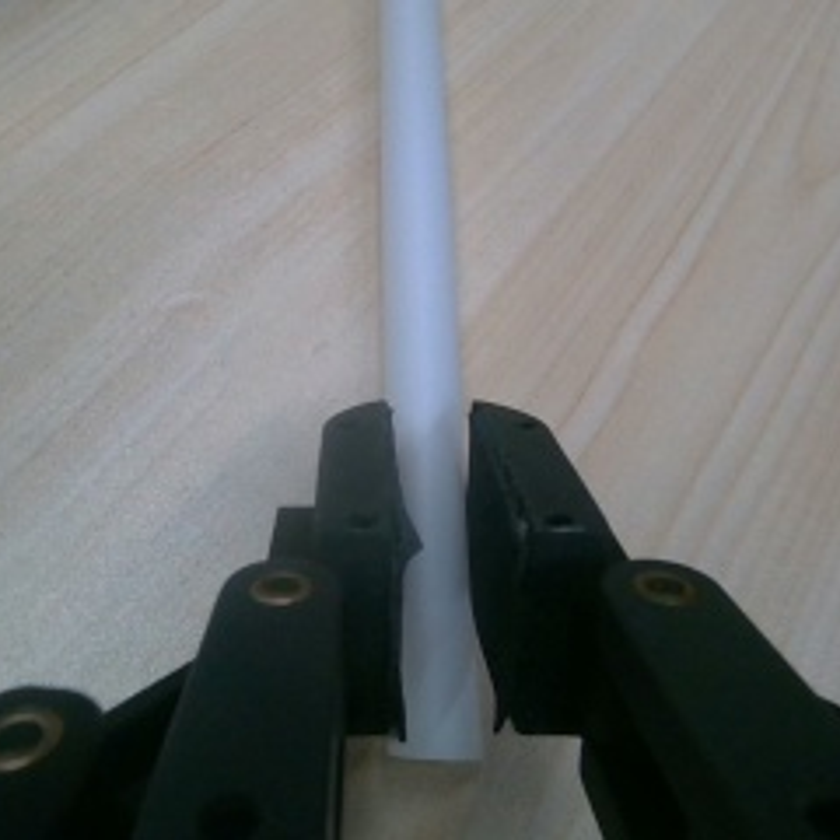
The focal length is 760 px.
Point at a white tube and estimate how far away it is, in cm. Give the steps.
Pixel: (421, 309)
Edge pixels: (385, 380), (459, 379)
Apparent size = sqrt((459 - 385)**2 + (380 - 379)**2) = 74 px
Physical size ~ 1.0 cm
Depth = focal length * physical size / apparent size = 760 * 1.0 / 74 = 10.3 cm
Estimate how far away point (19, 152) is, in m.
0.14
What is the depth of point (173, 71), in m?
0.15
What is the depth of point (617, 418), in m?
0.13
